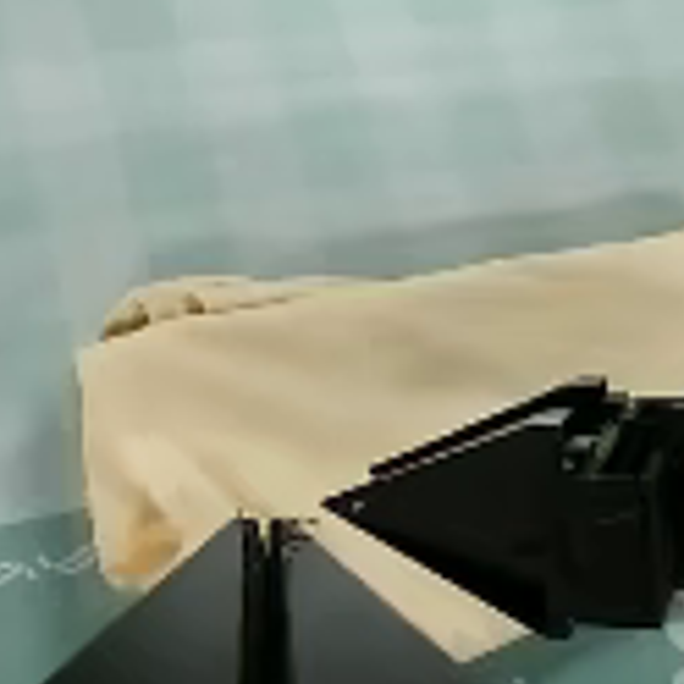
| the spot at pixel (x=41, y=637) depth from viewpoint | 0.485 metres |
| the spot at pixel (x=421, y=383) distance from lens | 0.558 metres |
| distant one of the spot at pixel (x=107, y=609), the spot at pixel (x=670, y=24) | The spot at pixel (x=670, y=24) |
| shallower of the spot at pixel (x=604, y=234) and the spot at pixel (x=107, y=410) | The spot at pixel (x=107, y=410) |
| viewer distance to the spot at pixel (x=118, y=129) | 0.560 metres |
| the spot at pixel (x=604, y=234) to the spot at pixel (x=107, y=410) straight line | 0.257 metres |
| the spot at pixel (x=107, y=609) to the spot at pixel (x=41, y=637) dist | 0.027 metres |
